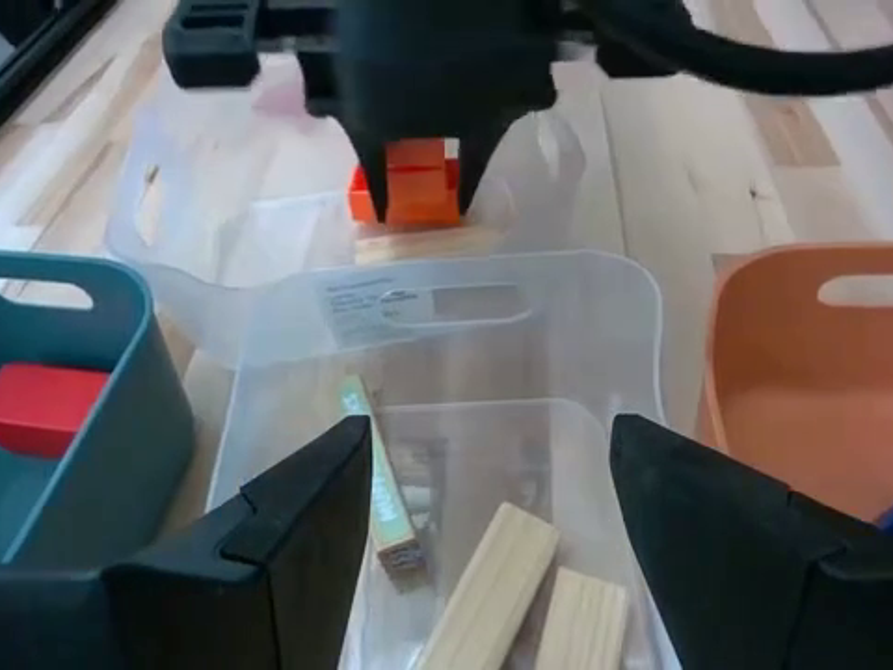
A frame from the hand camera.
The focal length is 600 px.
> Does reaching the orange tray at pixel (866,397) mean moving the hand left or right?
Easy: right.
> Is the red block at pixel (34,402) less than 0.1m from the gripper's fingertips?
no
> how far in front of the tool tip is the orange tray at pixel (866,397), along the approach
Estimated 0.128m.
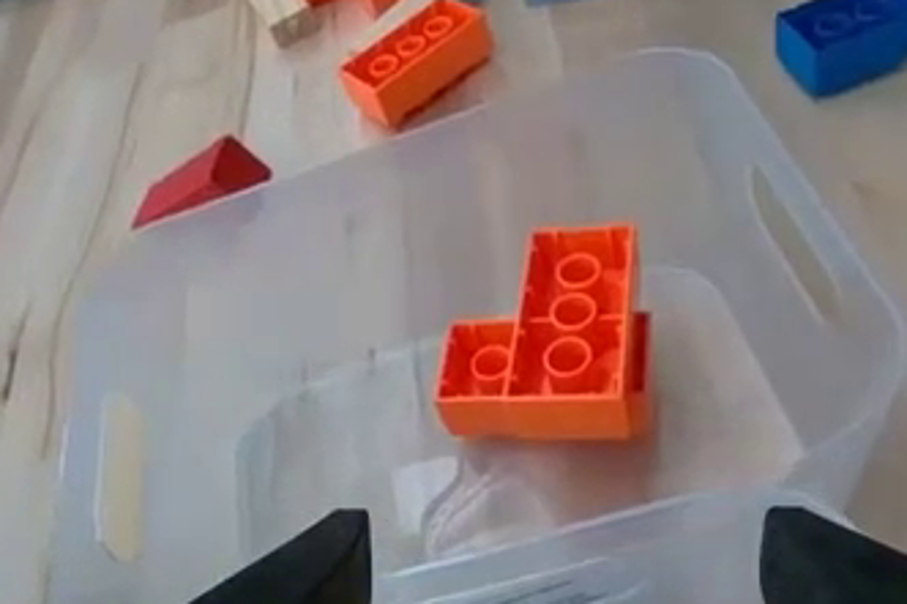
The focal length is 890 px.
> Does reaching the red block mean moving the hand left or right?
Easy: left.
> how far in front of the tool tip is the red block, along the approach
Estimated 0.295m.
